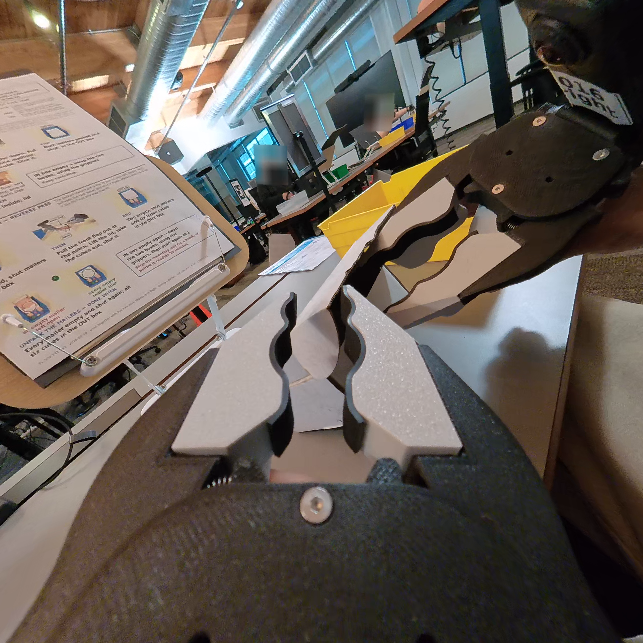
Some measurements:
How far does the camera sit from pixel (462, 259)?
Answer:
163 mm
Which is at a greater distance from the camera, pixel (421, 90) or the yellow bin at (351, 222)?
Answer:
Pixel (421, 90)
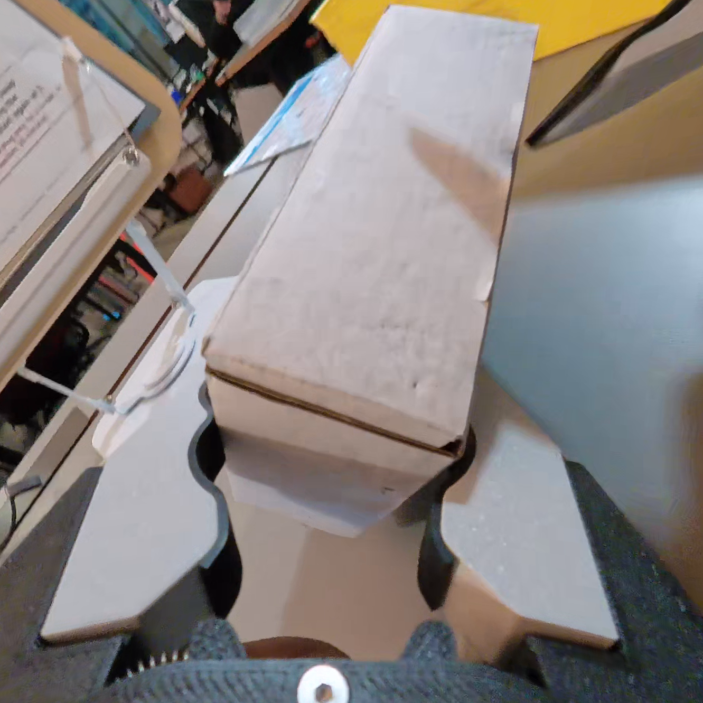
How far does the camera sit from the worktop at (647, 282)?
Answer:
180 mm
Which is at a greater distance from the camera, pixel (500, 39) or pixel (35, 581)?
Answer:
Pixel (500, 39)
